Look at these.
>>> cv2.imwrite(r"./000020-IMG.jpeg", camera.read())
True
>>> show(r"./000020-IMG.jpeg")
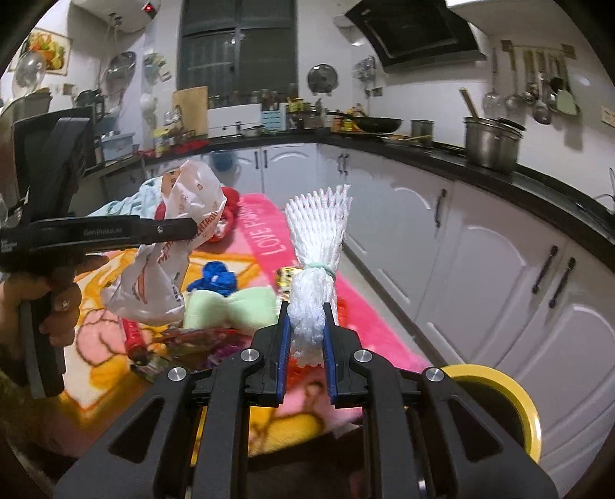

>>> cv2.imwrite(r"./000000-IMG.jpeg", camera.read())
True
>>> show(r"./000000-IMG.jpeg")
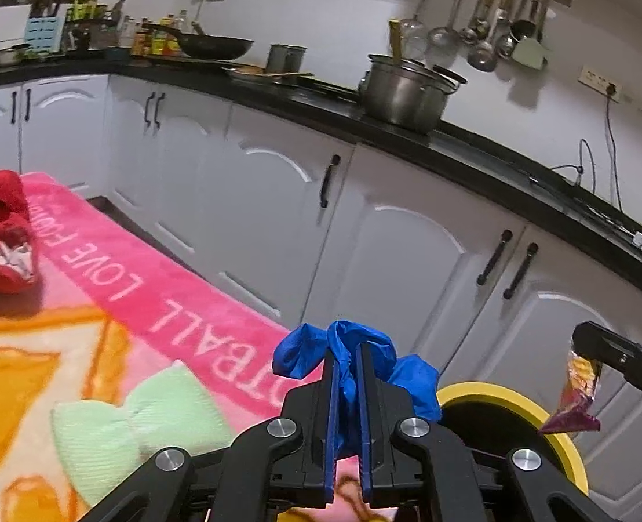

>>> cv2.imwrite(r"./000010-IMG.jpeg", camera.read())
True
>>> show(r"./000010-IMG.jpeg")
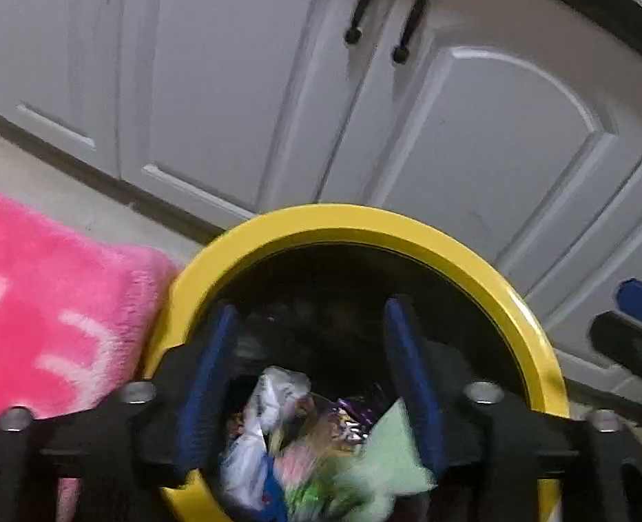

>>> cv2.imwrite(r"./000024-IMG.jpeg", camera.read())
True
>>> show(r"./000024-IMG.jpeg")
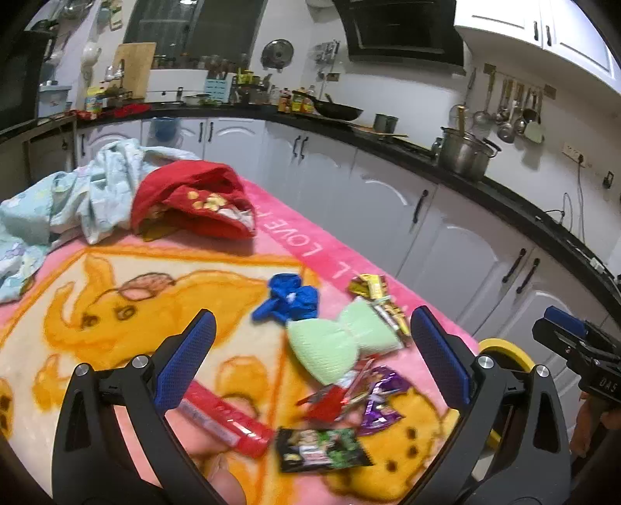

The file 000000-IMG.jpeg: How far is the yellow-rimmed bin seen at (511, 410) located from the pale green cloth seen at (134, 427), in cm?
47.7 cm
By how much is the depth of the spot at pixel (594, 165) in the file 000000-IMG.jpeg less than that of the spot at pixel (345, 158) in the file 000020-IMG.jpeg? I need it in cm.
37.9 cm
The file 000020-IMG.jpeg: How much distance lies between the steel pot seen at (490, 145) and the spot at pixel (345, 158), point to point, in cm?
83.5 cm
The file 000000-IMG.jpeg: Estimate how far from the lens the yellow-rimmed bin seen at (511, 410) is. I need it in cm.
43.2 cm
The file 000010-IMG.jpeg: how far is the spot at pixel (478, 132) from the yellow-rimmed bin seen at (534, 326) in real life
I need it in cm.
30.9 cm
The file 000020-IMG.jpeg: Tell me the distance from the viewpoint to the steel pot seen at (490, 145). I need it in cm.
53.7 cm
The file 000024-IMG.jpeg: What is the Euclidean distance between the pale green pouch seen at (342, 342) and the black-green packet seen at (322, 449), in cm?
11.3 cm
